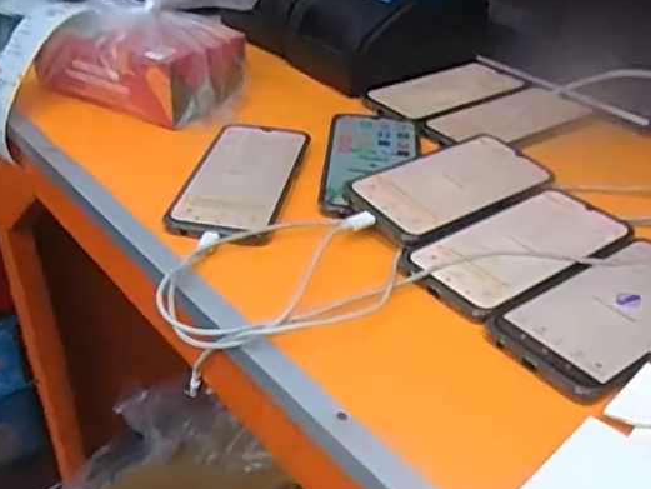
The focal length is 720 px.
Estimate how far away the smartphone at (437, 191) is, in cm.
55.6
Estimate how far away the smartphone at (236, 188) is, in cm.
56.6
